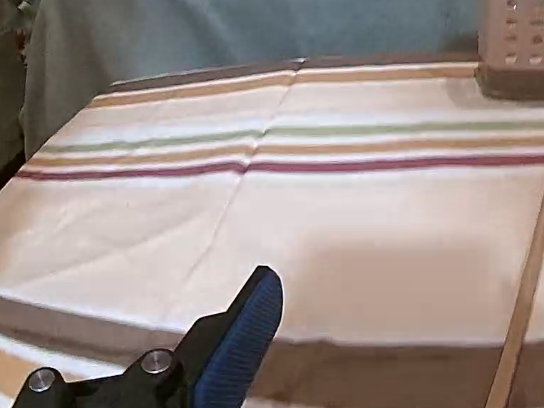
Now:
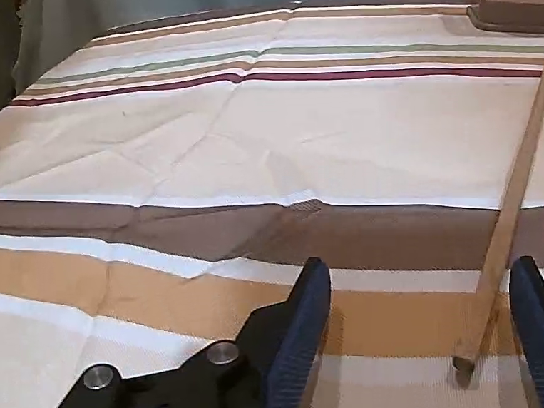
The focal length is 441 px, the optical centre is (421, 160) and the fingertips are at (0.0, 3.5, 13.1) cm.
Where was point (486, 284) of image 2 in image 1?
out of view
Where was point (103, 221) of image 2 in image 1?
[121, 342]
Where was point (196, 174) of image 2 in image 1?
[206, 294]
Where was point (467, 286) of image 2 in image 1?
out of view
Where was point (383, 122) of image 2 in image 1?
[389, 228]
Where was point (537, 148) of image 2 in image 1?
[543, 262]
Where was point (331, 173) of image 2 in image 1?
[337, 301]
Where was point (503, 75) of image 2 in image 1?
[510, 163]
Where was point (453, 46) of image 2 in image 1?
[459, 124]
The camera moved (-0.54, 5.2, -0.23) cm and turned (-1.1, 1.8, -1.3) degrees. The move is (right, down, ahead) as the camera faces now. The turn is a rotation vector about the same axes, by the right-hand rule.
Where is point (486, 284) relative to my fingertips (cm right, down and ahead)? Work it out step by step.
Match in image 1: out of view, so can't triangulate
Estimated depth: about 14.0 cm
Right of the camera: about 2.2 cm
Down from the camera: about 4.1 cm
Offset = (right, down, depth) - fingertips = (2.2, 4.1, 14.0) - (0.0, 3.5, 13.1) = (2.2, 0.6, 0.9) cm
Between the fingers? maybe
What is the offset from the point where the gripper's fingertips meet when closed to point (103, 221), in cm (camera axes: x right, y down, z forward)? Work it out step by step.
Match in image 1: (121, 342)
Lens distortion: too large to triangulate
Estimated depth: about 15.8 cm
Right of the camera: about -14.2 cm
Down from the camera: about 2.7 cm
Offset = (right, down, depth) - fingertips = (-14.2, 2.7, 15.8) - (0.0, 3.5, 13.1) = (-14.2, -0.8, 2.7) cm
Between the fingers? no
